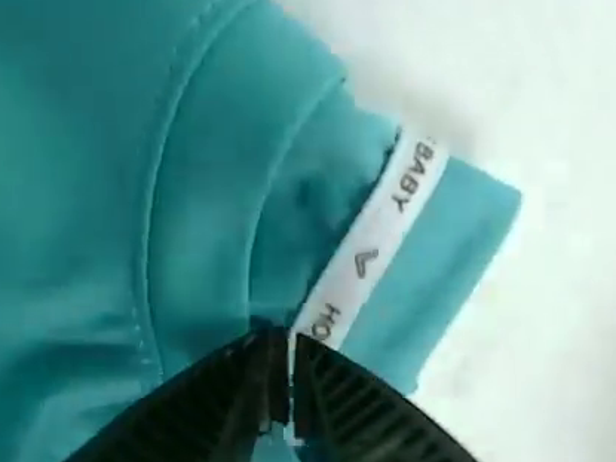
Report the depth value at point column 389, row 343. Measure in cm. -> Approximately 13.3cm
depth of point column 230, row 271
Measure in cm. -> Approximately 12.5cm
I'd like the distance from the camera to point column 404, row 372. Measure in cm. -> Approximately 13.5cm
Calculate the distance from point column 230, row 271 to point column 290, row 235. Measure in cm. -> Approximately 1.3cm
